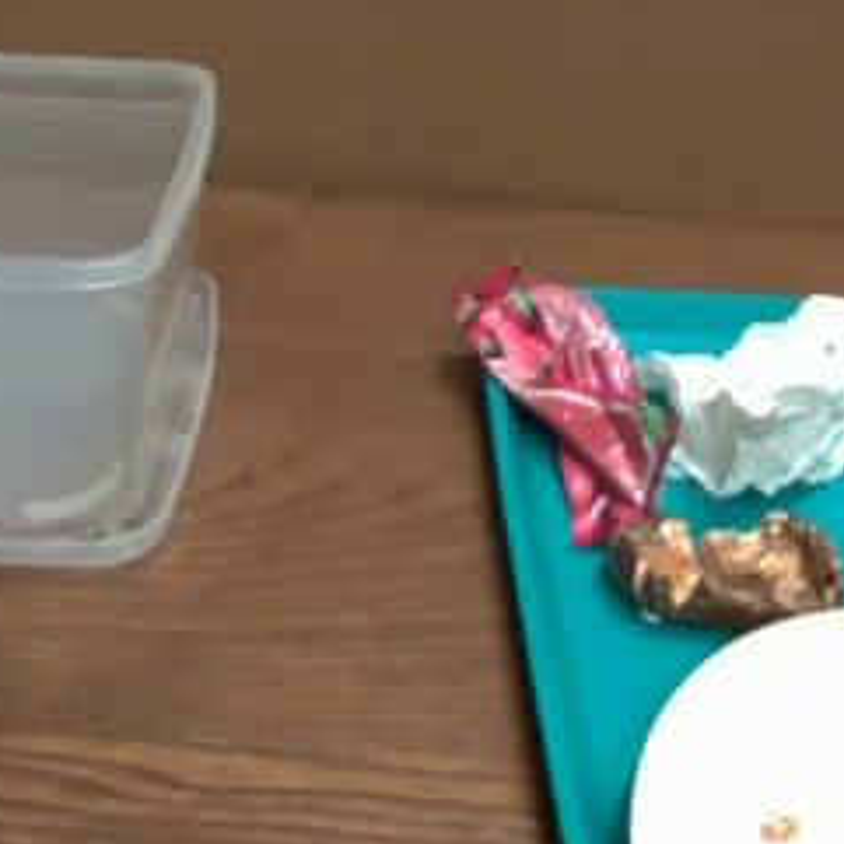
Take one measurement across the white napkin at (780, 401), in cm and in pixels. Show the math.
Actual span ~ 5.6 cm
Opposite edges: (755, 328), (808, 480)
Apparent span = sqrt((808 - 755)**2 + (480 - 328)**2) = 161 px
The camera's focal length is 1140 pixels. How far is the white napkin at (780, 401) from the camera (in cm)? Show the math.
Distance = focal length * actual span / apparent span = 1140 * 5.6 / 161 = 39.7 cm
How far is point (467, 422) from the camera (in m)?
0.44
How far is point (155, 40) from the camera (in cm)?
58.3
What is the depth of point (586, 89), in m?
0.58
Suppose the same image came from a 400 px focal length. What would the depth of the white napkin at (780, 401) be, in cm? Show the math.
Distance = focal length * actual span / apparent span = 400 * 5.6 / 161 = 13.9 cm
